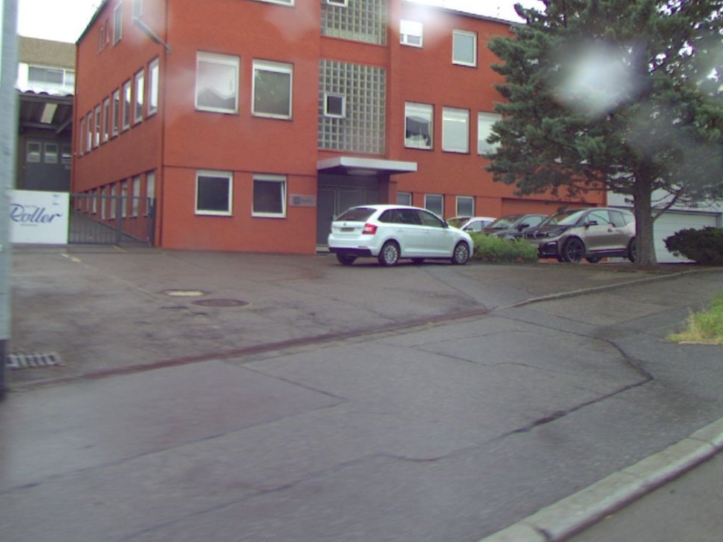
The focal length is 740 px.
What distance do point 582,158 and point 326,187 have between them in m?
8.33

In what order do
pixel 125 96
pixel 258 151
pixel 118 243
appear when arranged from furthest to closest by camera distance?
pixel 125 96, pixel 258 151, pixel 118 243

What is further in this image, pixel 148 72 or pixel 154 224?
pixel 148 72

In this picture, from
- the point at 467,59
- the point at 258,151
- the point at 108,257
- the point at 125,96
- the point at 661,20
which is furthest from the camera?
the point at 467,59

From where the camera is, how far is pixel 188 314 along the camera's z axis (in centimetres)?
830

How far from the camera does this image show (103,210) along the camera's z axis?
91.2 feet

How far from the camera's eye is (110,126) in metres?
26.4

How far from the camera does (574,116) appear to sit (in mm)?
14825

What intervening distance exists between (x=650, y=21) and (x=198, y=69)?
39.5 feet

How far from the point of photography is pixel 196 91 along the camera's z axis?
80.6ft

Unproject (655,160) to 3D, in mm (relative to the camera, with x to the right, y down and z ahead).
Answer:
(6396, -2373, 16708)

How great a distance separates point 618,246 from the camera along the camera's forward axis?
21.7 meters

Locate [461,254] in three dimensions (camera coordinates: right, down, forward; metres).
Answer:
(2.52, -0.43, 19.31)

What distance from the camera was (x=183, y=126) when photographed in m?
20.2

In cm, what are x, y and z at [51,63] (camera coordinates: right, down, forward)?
(-1833, -1176, 4126)

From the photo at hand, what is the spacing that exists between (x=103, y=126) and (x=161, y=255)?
42.3ft

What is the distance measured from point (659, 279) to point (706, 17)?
574 centimetres

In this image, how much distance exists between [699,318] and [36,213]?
16.0 m

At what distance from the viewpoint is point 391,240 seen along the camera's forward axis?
690 inches

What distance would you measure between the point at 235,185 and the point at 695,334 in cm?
1504

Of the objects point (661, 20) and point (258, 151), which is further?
point (258, 151)

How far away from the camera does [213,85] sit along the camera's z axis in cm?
2486
